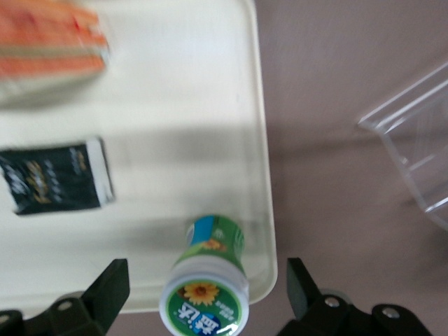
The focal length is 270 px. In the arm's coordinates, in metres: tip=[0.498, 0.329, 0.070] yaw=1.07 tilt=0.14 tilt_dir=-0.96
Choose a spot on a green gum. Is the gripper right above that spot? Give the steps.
Green gum: at (207, 278)
Spot straight below the gripper: (211, 256)
Error right in the picture ≈ -0.002 m
Error up in the picture ≈ -0.008 m
Picture right, in the arm's axes = (cos(yaw), sin(yaw)) = (cos(1.07), sin(1.07)) = (0.480, 0.877)
Picture up, in the arm's axes = (-sin(yaw), cos(yaw)) = (-0.877, 0.480)
Move = error right · picture right + error up · picture up = -0.002 · (0.480, 0.877) + (-0.008) · (-0.877, 0.480) = (0.006, -0.006) m
New position = tip + move = (0.498, 0.329) + (0.006, -0.006) = (0.504, 0.323) m
Distance to move = √(0.006² + (-0.006)²) = 0.008 m
Lined up (within 0.02 m)? 0.008 < 0.02, so yes
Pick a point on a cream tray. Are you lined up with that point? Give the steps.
Cream tray: at (176, 85)
Spot straight below the gripper: (211, 256)
Error right in the picture ≈ -0.032 m
Error up in the picture ≈ 0.101 m
Picture right, in the arm's axes = (cos(yaw), sin(yaw)) = (cos(1.07), sin(1.07)) = (0.480, 0.877)
Picture up, in the arm's axes = (-sin(yaw), cos(yaw)) = (-0.877, 0.480)
Move = error right · picture right + error up · picture up = -0.032 · (0.480, 0.877) + 0.101 · (-0.877, 0.480) = (-0.104, 0.020) m
New position = tip + move = (0.498, 0.329) + (-0.104, 0.020) = (0.394, 0.349) m
Distance to move = √((-0.104)² + 0.020²) = 0.106 m
Lined up (within 0.02 m)? 0.106 ≥ 0.02, so no
